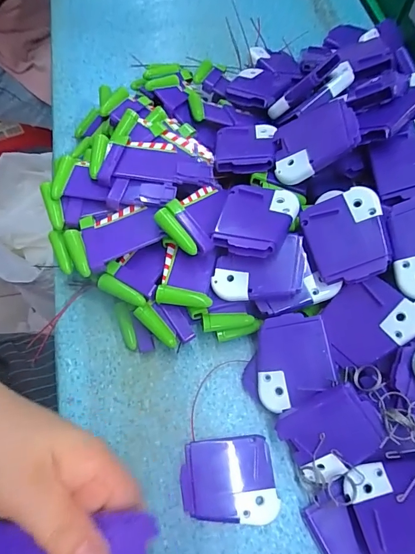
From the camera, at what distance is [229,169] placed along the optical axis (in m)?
0.298

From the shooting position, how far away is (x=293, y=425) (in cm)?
24.0

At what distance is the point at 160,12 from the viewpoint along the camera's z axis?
455 millimetres

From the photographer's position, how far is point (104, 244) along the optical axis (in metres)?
0.268

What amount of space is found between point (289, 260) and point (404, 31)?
1.094ft

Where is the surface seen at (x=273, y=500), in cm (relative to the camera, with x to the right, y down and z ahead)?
(4.3, 14.5, 24.3)

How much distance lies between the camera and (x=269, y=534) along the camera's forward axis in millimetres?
239

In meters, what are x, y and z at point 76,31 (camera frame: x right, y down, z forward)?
(-0.158, -0.295, 0.459)

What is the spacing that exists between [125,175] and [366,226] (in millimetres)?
175

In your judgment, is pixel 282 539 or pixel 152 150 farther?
pixel 152 150

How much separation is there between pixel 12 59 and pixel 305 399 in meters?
0.735

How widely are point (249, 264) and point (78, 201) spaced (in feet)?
0.440

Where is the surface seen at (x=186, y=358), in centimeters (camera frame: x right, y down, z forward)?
(-1.6, 6.2, 28.8)

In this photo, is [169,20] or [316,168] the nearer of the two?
[316,168]

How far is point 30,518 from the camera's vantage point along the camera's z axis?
6.84 inches

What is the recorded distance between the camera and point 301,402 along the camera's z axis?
24.3 centimetres

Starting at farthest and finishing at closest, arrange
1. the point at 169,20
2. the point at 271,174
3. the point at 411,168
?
the point at 169,20 > the point at 271,174 > the point at 411,168

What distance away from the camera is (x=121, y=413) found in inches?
10.69

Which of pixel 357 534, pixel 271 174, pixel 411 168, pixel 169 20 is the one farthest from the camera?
pixel 169 20

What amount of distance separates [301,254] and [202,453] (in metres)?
0.152

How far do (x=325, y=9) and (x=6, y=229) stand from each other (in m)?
0.672

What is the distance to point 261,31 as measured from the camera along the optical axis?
44.9cm

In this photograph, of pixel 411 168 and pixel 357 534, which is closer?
pixel 357 534
